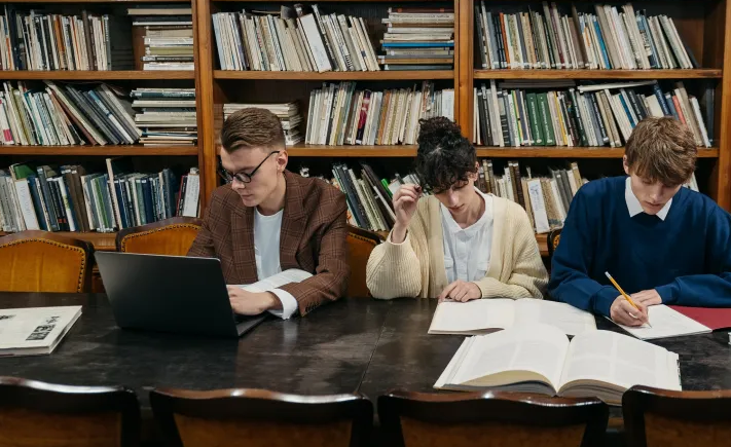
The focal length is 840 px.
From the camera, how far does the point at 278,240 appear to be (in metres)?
2.53

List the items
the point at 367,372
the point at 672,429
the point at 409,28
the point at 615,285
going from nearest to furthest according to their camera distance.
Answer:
1. the point at 672,429
2. the point at 367,372
3. the point at 615,285
4. the point at 409,28

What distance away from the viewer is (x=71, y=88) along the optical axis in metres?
3.73

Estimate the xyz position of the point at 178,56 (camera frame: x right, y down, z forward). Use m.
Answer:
(-0.81, -0.72, 3.62)

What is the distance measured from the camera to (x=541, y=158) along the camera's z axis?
12.3 ft

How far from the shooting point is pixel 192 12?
3.50 m

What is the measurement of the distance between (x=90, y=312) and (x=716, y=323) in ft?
5.33

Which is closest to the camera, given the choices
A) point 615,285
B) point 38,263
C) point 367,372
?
point 367,372

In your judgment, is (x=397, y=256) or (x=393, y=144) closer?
(x=397, y=256)

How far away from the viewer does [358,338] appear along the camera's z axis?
2.02 meters

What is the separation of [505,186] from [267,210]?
52.9 inches

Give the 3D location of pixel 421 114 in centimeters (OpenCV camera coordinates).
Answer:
(23, -46, 353)

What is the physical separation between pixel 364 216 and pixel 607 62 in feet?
3.92

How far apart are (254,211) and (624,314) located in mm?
1116

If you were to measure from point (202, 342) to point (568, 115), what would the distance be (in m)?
2.05

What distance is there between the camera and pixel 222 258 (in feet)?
8.36

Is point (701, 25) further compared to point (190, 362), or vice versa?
point (701, 25)

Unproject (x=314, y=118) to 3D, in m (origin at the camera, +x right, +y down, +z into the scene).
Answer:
(-0.22, -0.45, 3.62)

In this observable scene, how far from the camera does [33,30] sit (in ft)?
12.1

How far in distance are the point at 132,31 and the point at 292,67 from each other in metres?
0.84

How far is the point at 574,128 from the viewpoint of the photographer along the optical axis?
347cm

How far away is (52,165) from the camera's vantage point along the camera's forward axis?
13.1 feet

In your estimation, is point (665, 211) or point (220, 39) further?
point (220, 39)
